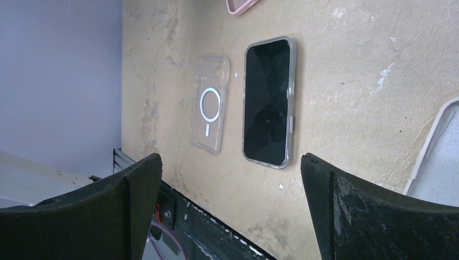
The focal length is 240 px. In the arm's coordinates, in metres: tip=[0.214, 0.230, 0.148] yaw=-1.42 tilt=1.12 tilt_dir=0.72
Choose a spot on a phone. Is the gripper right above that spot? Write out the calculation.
Phone: at (270, 54)
Where the gripper would land: (332, 145)
Offset right in the image: about -0.068 m
Offset up in the image: about 0.103 m
Image right, in the arm's axes = (cos(yaw), sin(yaw)) = (cos(-1.42), sin(-1.42)) = (0.150, -0.989)
Image up, in the arm's axes = (-sin(yaw), cos(yaw)) = (0.989, 0.150)
Move = offset right * image right + offset up * image up = -0.068 * (0.150, -0.989) + 0.103 * (0.989, 0.150) = (0.092, 0.083) m
New position = tip + move = (0.214, 0.230) + (0.092, 0.083) = (0.306, 0.313) m
Distance to move = sqrt(0.092^2 + 0.083^2) = 0.124 m
Lined up (within 0.02 m)? 0.124 >= 0.02, so no
